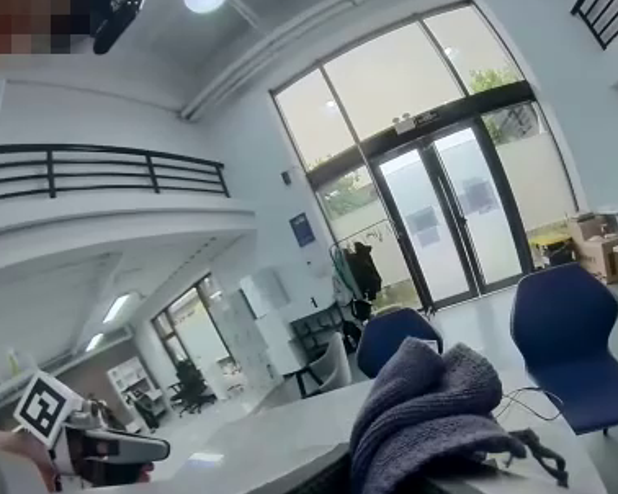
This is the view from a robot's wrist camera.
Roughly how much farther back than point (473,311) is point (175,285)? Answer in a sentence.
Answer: Depth-wise, point (175,285) exceeds point (473,311) by 7.9 ft.
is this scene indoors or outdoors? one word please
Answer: indoors
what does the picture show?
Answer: a tilted view of a bright, high-ceilinged room with a knitted dark cloth on a pale table, blue chairs, a railed balcony and tall glass doors.
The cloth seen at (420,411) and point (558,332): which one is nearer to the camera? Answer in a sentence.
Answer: The nearer to the camera, of the cloth seen at (420,411) and point (558,332), is the cloth seen at (420,411).
